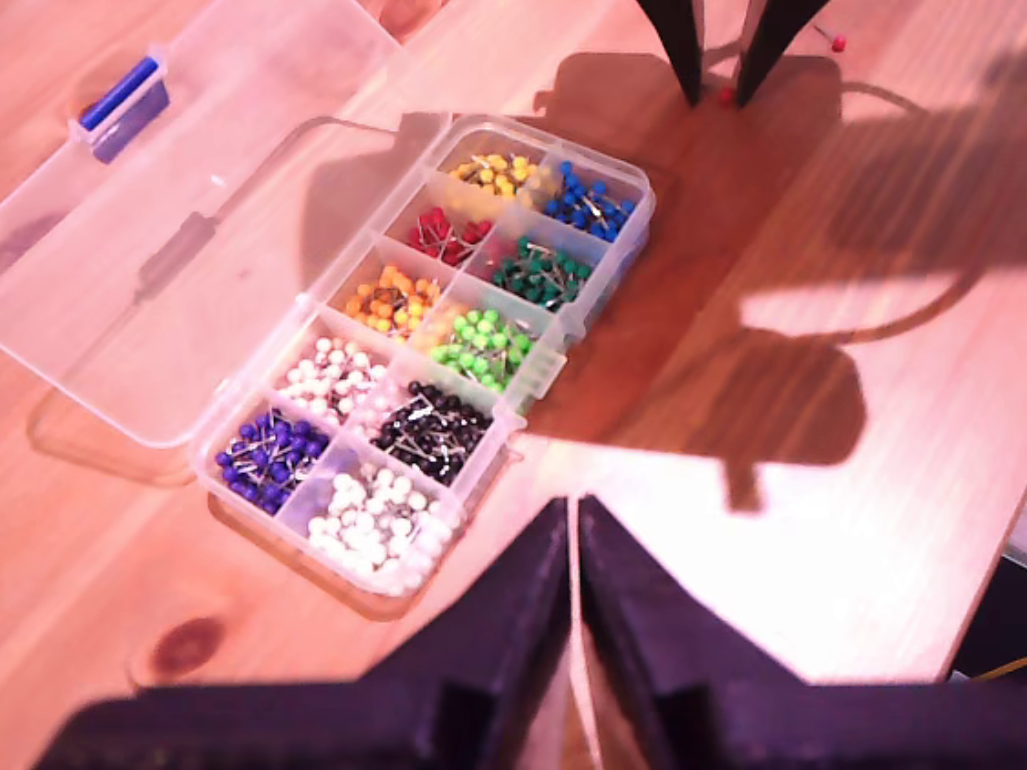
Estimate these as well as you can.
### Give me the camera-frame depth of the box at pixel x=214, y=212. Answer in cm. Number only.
25.4

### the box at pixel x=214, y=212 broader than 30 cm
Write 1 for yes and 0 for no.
0

